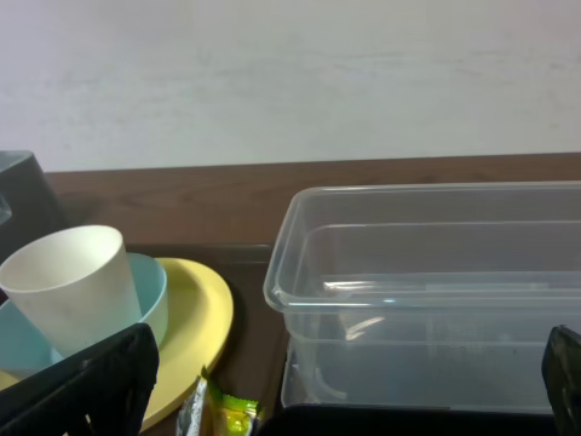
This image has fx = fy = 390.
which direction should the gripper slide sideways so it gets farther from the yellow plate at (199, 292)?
Right.
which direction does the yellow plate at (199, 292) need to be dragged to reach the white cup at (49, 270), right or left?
Left.
